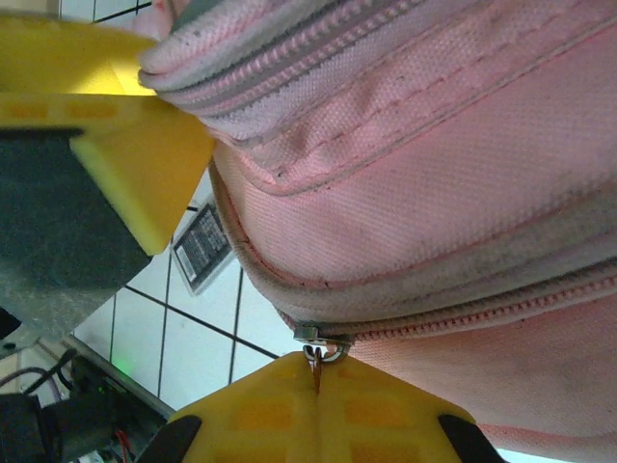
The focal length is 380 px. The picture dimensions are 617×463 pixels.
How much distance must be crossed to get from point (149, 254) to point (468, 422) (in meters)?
0.076

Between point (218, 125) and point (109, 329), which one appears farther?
point (109, 329)

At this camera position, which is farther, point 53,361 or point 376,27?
point 53,361

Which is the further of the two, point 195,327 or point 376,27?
point 195,327

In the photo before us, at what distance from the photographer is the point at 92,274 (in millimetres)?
87

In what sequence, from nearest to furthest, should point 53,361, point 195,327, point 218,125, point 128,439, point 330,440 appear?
point 330,440
point 218,125
point 195,327
point 128,439
point 53,361

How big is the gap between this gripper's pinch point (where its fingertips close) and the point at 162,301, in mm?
324

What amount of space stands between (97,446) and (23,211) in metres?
0.434

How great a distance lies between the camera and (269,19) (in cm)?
6.1

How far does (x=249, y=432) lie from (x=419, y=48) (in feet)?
0.228

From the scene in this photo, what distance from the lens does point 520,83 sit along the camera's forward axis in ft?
0.216

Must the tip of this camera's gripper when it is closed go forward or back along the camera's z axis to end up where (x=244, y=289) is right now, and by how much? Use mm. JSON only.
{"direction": "forward", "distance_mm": 218}

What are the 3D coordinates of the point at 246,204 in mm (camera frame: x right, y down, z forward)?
(-16, -8, 97)

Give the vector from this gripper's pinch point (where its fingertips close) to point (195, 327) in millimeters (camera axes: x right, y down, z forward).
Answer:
(-106, 50, 256)

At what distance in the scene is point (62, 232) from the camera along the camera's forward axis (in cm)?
7.7

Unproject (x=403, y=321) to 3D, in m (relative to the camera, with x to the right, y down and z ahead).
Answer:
(0.020, 0.018, 0.080)

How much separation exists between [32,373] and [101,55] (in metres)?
0.623

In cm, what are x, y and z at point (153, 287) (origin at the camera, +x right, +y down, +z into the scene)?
(-15.8, 5.4, 38.9)

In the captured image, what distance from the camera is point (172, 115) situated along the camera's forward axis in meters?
0.087

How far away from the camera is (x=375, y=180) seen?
77 mm

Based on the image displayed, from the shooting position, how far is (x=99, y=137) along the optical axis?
72mm

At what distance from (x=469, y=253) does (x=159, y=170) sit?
0.068m

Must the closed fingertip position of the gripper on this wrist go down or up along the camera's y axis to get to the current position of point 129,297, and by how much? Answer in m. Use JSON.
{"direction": "down", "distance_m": 0.034}

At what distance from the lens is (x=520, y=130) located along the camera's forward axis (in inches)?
2.61

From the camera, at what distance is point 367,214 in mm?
79

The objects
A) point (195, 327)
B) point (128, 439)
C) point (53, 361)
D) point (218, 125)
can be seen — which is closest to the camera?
point (218, 125)
